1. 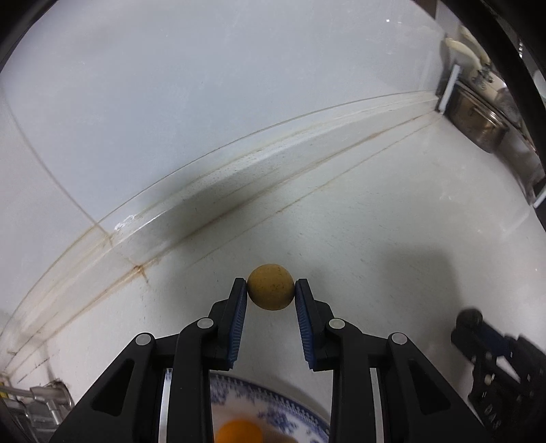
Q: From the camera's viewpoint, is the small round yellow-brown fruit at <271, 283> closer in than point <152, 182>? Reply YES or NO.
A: YES
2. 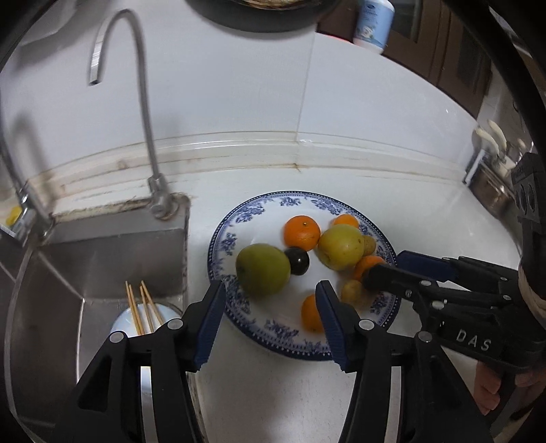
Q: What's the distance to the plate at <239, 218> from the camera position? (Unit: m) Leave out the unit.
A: 0.247
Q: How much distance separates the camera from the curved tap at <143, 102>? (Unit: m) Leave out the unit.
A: 0.158
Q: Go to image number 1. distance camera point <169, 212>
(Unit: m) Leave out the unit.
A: 0.163
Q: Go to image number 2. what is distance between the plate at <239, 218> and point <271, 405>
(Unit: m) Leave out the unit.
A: 0.200
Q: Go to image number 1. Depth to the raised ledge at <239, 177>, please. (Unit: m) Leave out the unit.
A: 0.185
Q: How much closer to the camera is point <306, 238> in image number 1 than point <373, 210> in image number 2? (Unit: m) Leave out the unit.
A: 0.120
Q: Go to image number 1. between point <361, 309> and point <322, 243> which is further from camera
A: point <322, 243>
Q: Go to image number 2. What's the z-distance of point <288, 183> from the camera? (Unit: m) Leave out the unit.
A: 0.329
